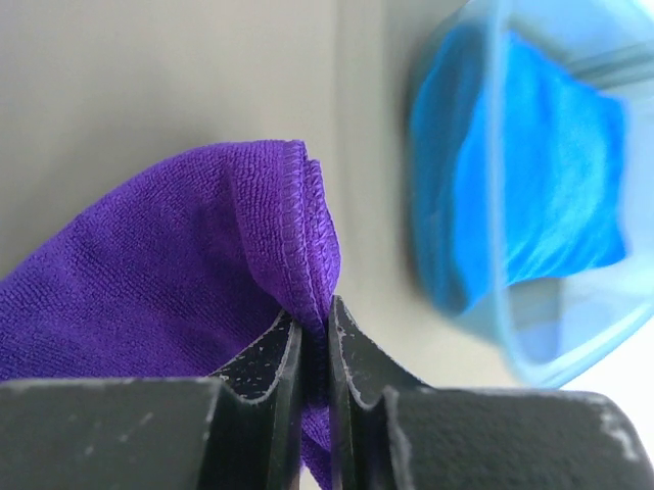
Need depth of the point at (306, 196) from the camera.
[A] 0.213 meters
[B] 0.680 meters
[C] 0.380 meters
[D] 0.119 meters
D

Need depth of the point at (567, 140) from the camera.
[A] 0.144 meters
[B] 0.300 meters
B

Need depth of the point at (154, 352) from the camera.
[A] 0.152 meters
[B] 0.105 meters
A

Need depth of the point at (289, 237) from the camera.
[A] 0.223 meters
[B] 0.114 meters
B

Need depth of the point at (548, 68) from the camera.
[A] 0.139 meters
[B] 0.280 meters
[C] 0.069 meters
B

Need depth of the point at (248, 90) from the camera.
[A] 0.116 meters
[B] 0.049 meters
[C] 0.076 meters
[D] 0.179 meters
D

